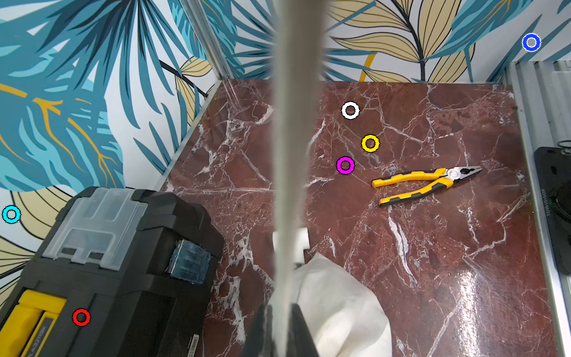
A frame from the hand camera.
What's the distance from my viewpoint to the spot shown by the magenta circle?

18.9 inches

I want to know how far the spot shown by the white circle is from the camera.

21.6 inches

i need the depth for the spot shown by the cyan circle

13.3 inches

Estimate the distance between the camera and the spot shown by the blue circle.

19.2 inches

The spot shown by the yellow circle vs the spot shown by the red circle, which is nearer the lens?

the spot shown by the red circle

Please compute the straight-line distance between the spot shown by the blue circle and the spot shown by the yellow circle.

14.4 inches

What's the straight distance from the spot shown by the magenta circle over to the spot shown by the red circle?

17.8 inches

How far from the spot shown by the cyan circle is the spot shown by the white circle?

25.5 inches

